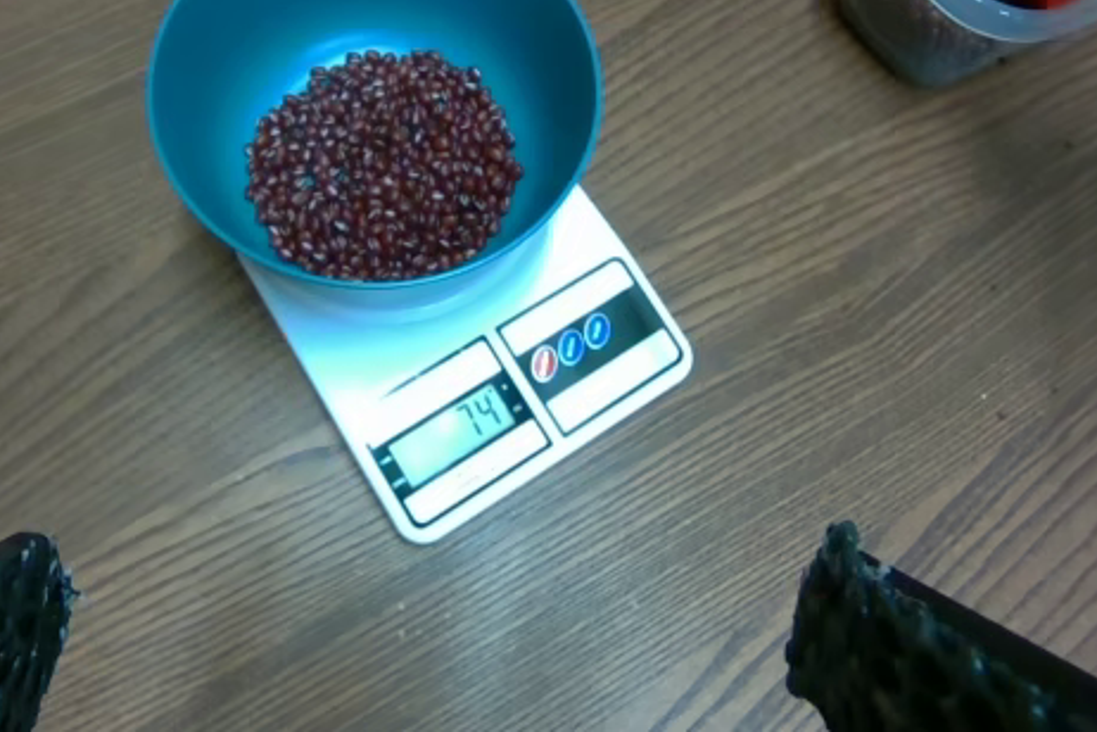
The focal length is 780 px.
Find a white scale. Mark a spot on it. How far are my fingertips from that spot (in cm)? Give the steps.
Where the fingertips would meet: pixel (435, 579), depth ≈ 9.5 cm
White scale: pixel (483, 367), depth ≈ 33.4 cm
Ahead = object depth - fingertip depth = 33.4 - 9.5 = 23.9 cm
Right of the fingertips ≈ 1.8 cm
Down from the fingertips ≈ -0.7 cm
Straight-line distance = sqrt(ahead^2 + right^2 + down^2) = sqrt(23.9^2 + 1.8^2 + (-0.7)^2) = 24.0 cm
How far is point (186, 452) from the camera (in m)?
0.336
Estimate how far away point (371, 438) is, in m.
0.323
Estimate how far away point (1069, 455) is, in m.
0.352
